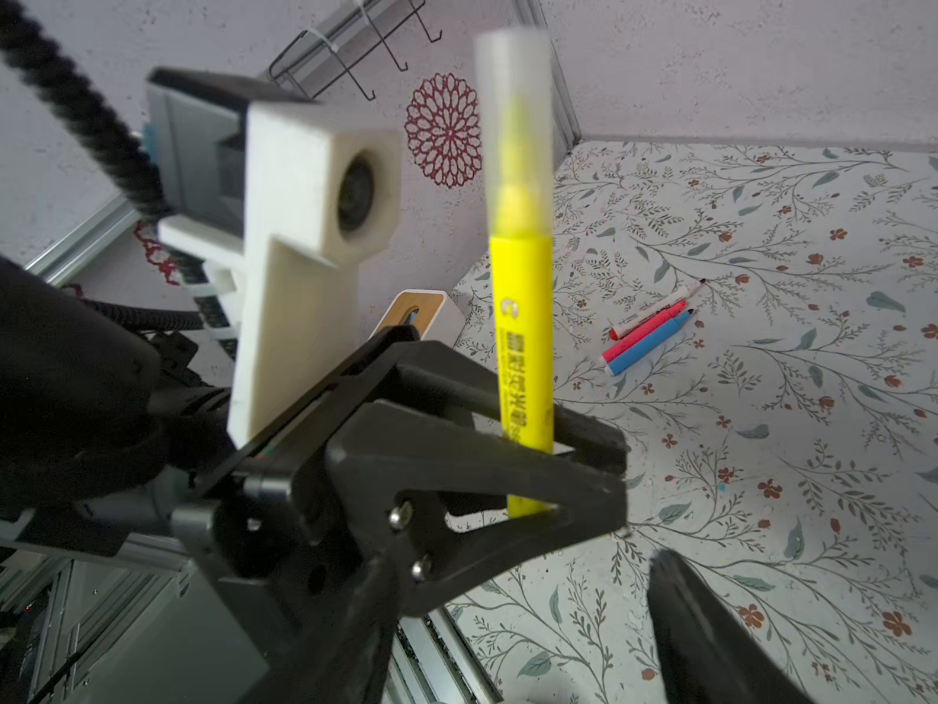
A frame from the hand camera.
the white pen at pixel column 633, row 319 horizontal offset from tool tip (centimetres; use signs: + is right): 14.0
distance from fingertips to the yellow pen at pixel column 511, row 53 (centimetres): 10.4
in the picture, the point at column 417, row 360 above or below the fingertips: above
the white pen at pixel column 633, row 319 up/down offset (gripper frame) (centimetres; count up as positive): -10.8
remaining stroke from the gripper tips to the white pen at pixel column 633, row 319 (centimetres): 39.2
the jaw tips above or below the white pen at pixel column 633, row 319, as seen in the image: below
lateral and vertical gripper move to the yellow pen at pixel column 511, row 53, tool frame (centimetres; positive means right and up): -0.1, 10.0
